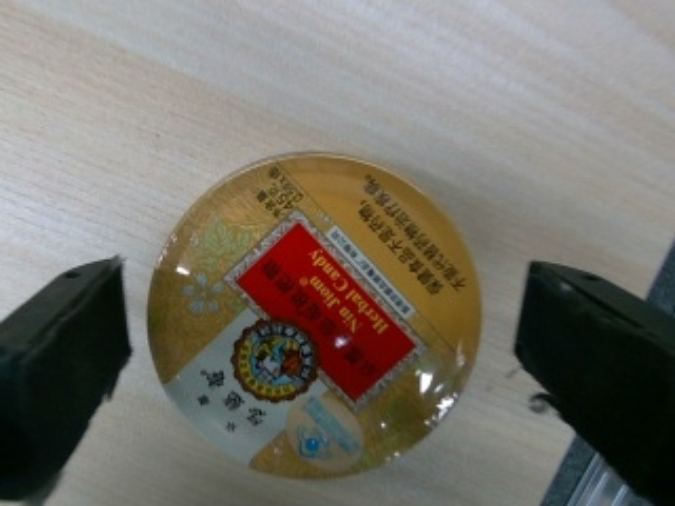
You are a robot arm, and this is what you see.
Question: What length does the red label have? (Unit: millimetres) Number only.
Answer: 36

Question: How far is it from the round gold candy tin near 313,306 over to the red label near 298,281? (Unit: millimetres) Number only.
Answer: 6

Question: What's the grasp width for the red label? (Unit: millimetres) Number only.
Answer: 15

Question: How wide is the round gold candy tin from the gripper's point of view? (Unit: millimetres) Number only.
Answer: 69

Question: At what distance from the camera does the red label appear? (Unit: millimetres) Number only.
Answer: 94

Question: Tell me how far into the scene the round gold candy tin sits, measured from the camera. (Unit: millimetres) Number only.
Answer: 95

